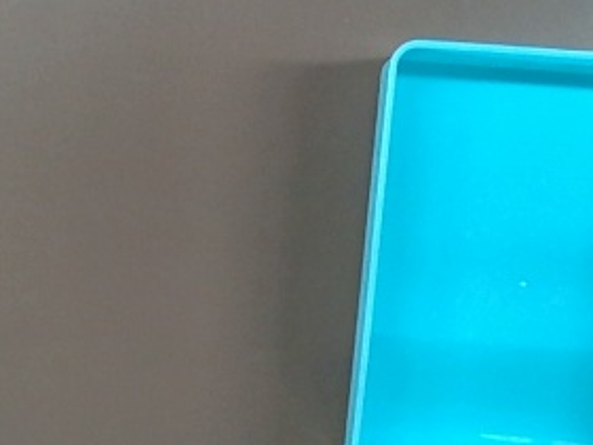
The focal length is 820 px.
The spot at x=110, y=384 sits 581 millimeters from the camera.
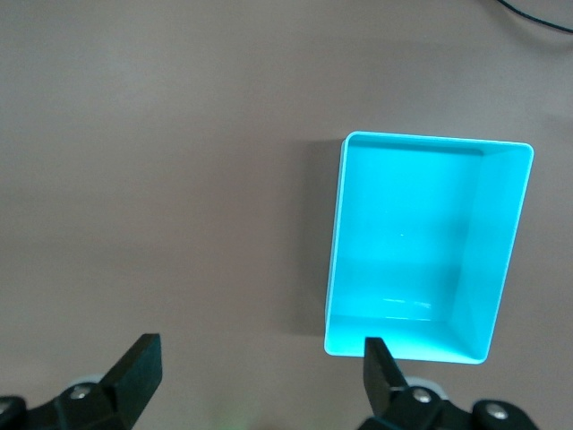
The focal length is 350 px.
The spot at x=33, y=382 sits 643 millimeters from the camera.
